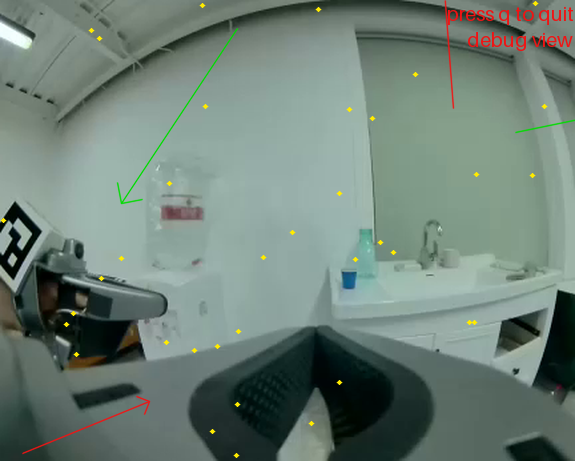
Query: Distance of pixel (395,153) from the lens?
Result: The distance between the camera and pixel (395,153) comes out to 112.3 centimeters.
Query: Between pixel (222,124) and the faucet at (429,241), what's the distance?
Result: The segment joining pixel (222,124) and the faucet at (429,241) has a length of 143.4 centimeters.
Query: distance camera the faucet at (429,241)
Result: Judging by eye, the faucet at (429,241) is 88.9 centimeters from the camera.
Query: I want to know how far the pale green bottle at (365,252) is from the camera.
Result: The camera sees the pale green bottle at (365,252) at a depth of 89.0 centimeters.
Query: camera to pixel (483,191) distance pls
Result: The estimated depth of pixel (483,191) from the camera is 98.7 centimeters.
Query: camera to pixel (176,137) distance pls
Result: The camera sees pixel (176,137) at a depth of 131.4 centimeters.
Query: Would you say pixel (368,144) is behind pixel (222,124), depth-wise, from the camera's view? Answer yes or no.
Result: No.
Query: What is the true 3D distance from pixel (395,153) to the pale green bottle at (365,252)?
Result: Straight-line distance, pixel (395,153) to the pale green bottle at (365,252): 72.2 centimeters.
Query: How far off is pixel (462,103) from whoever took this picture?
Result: In camera coordinates, pixel (462,103) has a depth of 100.0 centimeters.
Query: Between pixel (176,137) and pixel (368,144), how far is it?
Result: A string stretched from pixel (368,144) to pixel (176,137) would measure 131.4 centimeters.
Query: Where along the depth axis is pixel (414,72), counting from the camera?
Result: Seen from the camera, pixel (414,72) lies at a depth of 107.6 centimeters.
